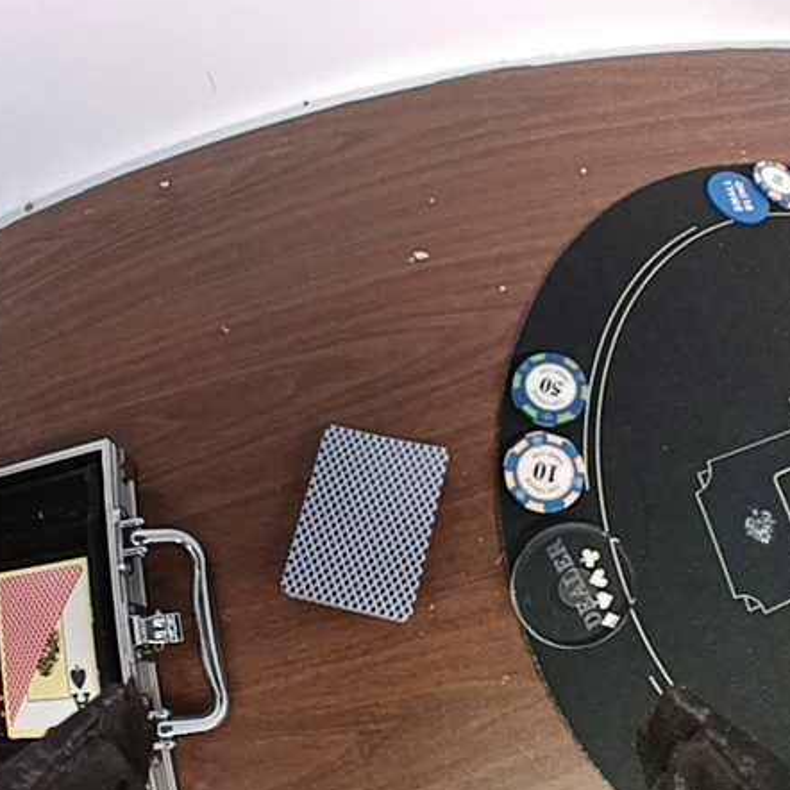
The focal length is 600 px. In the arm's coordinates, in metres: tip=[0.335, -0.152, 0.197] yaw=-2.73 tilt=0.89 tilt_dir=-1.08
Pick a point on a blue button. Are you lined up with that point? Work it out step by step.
Blue button: pixel (733, 193)
Going straight down, the gripper lands at: (433, 706)
Error right in the image ~ 0.223 m
Error up in the image ~ 0.306 m
Image right, in the arm's axes = (cos(yaw), sin(yaw)) = (cos(-2.73), sin(-2.73)) = (-0.916, -0.400)
Image up, in the arm's axes = (-sin(yaw), cos(yaw)) = (0.400, -0.916)
Move = error right * image right + error up * image up = 0.223 * (-0.916, -0.400) + 0.306 * (0.400, -0.916) = (-0.082, -0.369) m
Goal = tip + move = (0.335, -0.152) + (-0.082, -0.369) = (0.253, -0.521) m
Length of the move = sqrt((-0.082)**2 + (-0.369)**2) = 0.378 m
Lined up (within 0.02 m)? 0.378 >= 0.02, so no
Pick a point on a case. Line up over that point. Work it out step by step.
Case: pixel (61, 506)
Going straight down, the gripper lands at: (433, 706)
Error right in the image ~ -0.206 m
Error up in the image ~ 0.094 m
Image right, in the arm's axes = (cos(yaw), sin(yaw)) = (cos(-2.73), sin(-2.73)) = (-0.916, -0.400)
Image up, in the arm's axes = (-sin(yaw), cos(yaw)) = (0.400, -0.916)
Move = error right * image right + error up * image up = -0.206 * (-0.916, -0.400) + 0.094 * (0.400, -0.916) = (0.226, -0.004) m
Goal = tip + move = (0.335, -0.152) + (0.226, -0.004) = (0.561, -0.156) m
Length of the move = sqrt(0.226**2 + (-0.004)**2) = 0.226 m
Already lined up (within 0.02 m)? 0.226 >= 0.02, so no
